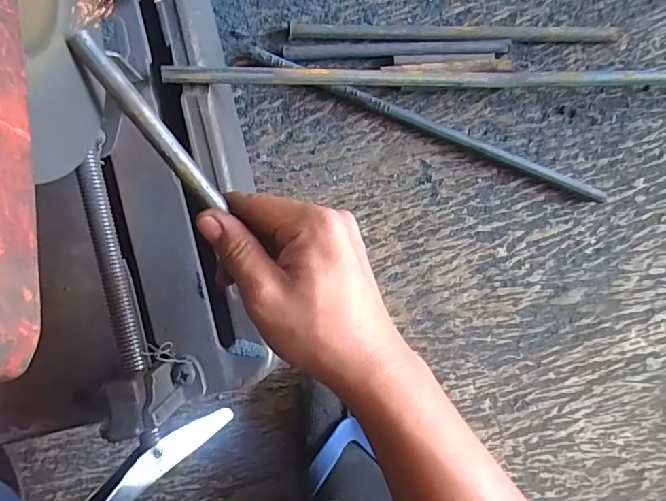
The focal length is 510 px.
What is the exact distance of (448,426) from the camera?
247 mm

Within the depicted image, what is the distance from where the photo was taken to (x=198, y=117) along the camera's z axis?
0.388 m

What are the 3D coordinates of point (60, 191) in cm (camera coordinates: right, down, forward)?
(-20.3, -4.4, 38.1)

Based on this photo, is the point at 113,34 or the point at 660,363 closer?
the point at 113,34

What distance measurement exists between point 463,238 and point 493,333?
0.297 feet

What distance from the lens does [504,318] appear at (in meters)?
0.463

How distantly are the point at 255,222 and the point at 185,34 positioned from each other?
0.676ft

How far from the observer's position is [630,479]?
1.534ft

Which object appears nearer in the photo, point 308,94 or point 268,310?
point 268,310

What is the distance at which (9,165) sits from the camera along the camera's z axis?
129mm

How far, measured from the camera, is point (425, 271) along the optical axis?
461 millimetres

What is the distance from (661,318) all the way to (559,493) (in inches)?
7.30

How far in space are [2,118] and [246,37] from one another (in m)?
0.365

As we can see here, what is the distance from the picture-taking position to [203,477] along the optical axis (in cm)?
45.9

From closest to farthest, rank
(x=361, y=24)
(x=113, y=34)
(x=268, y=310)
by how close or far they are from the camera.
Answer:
1. (x=268, y=310)
2. (x=113, y=34)
3. (x=361, y=24)

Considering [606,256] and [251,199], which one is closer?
[251,199]

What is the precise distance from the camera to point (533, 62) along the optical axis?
1.502ft

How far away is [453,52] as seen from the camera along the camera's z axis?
441 mm

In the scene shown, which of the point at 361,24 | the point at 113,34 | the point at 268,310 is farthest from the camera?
the point at 361,24

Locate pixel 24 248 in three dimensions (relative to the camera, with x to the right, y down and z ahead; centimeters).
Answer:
(-7.9, 0.0, 13.0)

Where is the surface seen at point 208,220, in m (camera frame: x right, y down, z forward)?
(-0.064, -0.016, 0.263)

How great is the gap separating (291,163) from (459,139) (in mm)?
151

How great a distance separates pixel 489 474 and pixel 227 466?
29.1 centimetres
